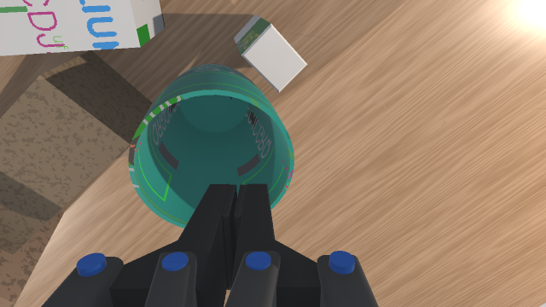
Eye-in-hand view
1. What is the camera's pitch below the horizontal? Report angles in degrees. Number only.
61
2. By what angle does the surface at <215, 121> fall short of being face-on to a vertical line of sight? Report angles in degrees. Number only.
0
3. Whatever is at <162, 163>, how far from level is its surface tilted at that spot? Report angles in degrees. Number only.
86
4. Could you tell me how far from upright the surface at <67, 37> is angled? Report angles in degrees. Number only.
90
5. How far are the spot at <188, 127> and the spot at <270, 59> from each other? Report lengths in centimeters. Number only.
8.0
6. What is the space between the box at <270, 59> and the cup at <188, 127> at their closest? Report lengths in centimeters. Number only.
0.5
